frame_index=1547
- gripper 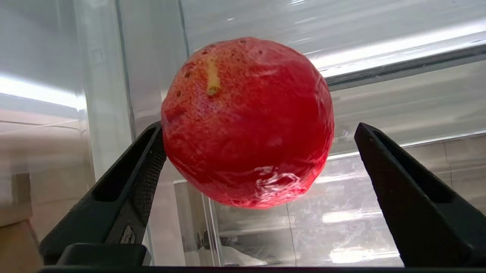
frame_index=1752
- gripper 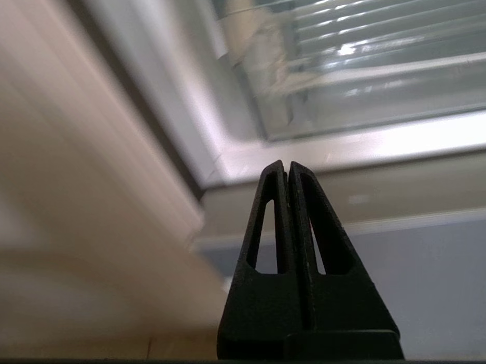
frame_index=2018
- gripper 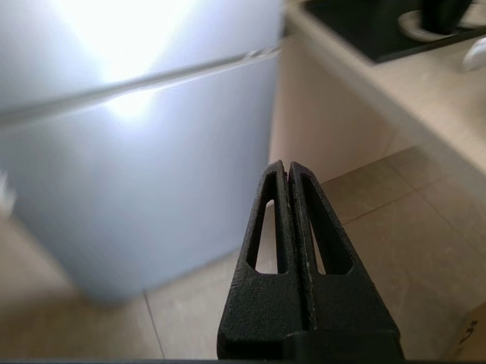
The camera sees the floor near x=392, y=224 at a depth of 133.7 centimetres.
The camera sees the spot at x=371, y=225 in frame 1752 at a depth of 29.3 centimetres.
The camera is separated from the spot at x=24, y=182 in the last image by 66.7 centimetres.
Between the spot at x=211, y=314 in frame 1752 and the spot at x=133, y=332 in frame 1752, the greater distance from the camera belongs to the spot at x=133, y=332 in frame 1752.
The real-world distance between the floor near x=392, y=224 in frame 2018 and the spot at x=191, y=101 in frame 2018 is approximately 101.1 centimetres.
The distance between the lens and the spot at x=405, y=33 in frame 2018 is 62.9 centimetres.
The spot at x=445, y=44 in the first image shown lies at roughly 20.3 centimetres from the camera.
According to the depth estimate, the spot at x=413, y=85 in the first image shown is 21.4 centimetres from the camera.
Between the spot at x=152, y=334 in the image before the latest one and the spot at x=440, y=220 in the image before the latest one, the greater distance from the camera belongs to the spot at x=152, y=334 in the image before the latest one.
